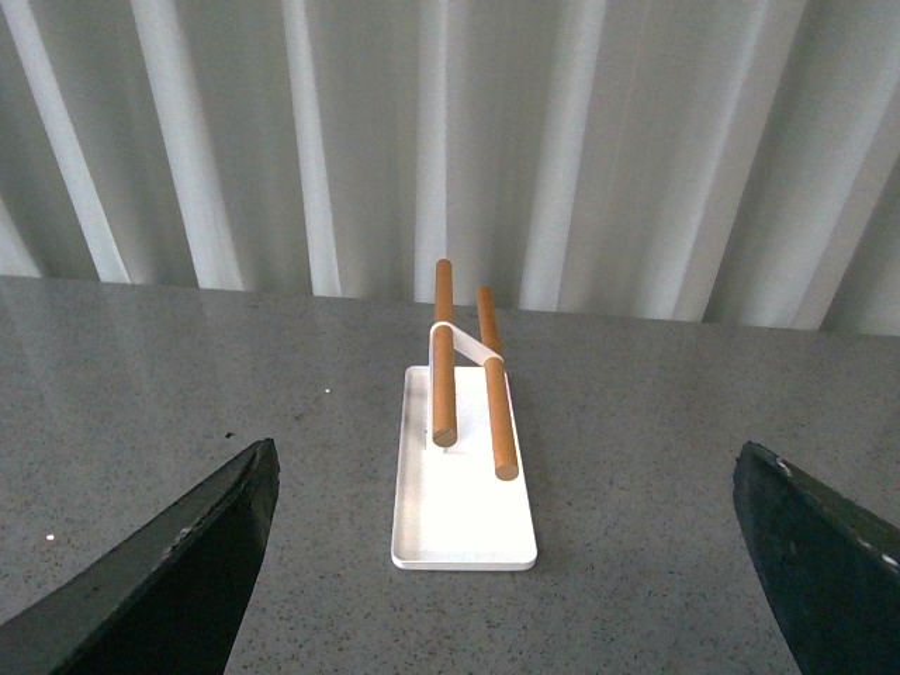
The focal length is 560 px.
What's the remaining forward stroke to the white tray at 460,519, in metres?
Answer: Close to 0.235 metres.
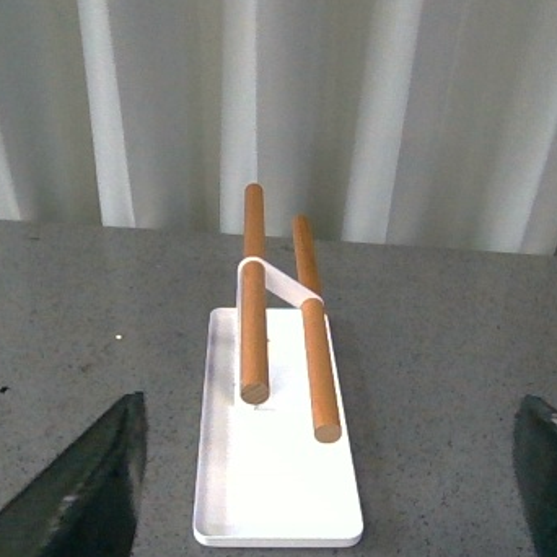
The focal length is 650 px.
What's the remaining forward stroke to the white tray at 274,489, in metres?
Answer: Close to 0.230 metres.
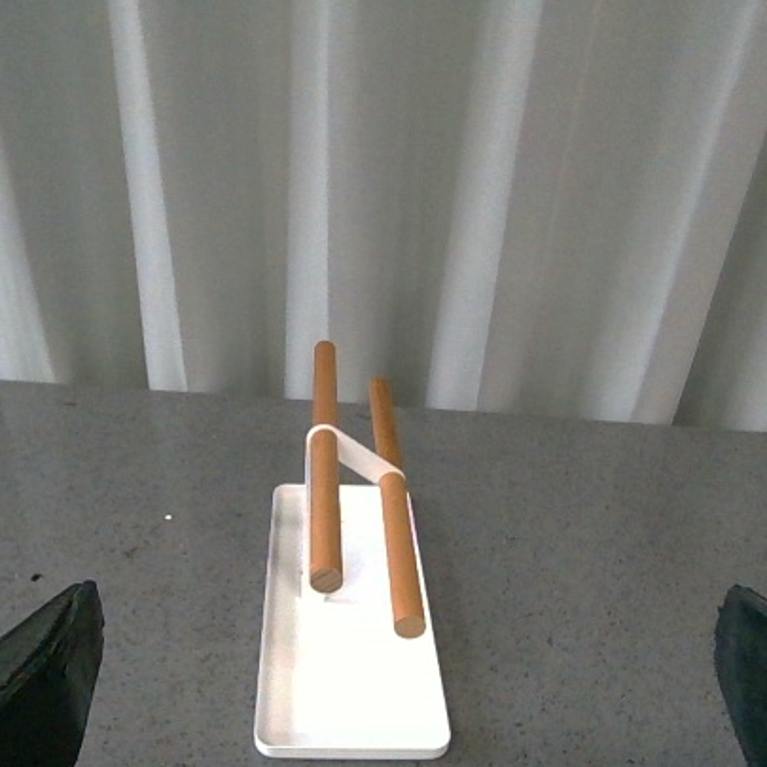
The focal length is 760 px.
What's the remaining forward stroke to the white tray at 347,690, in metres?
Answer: Close to 0.235 metres.
